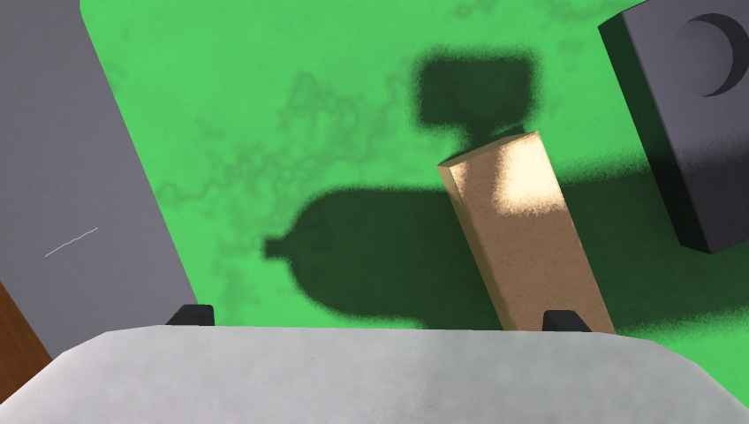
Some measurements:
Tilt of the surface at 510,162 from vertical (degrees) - 90 deg
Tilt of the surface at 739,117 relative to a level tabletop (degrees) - 0 deg
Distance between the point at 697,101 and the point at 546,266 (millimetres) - 87 mm
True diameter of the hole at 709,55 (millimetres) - 29 mm
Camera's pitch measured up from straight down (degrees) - 7 deg
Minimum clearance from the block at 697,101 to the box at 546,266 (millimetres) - 50 mm
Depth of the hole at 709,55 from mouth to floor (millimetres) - 9 mm
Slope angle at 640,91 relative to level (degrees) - 90 deg
